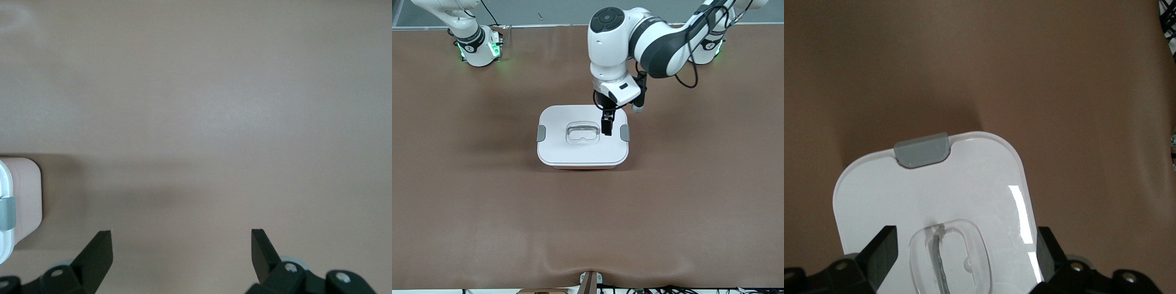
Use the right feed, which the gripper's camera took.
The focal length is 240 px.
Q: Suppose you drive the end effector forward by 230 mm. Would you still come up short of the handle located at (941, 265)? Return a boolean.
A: false
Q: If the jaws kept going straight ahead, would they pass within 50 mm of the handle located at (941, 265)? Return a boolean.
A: false
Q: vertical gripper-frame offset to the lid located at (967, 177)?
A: up 17 mm
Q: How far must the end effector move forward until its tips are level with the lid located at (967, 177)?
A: around 130 mm
